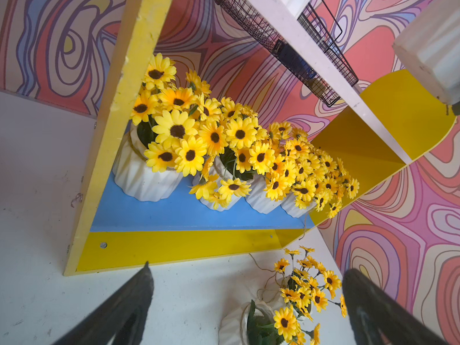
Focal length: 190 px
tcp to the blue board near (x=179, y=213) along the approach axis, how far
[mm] The blue board near (x=179, y=213) is 175mm ahead.
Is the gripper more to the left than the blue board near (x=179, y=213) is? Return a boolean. false
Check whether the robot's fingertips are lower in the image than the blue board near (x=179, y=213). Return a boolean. True.
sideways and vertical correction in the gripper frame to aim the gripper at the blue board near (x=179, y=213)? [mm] It's 104mm to the left and 104mm down.
